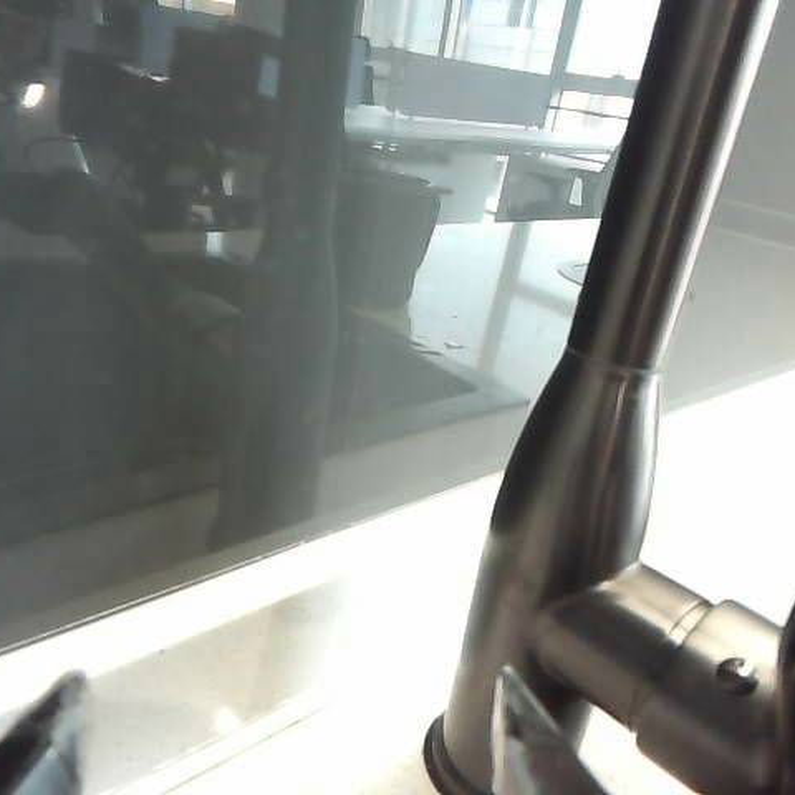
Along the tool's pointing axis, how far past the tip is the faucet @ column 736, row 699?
4.5 cm
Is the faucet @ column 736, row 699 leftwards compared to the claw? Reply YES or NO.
NO
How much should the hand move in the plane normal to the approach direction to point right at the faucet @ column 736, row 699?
8.7 cm to the right / 5.3 cm down
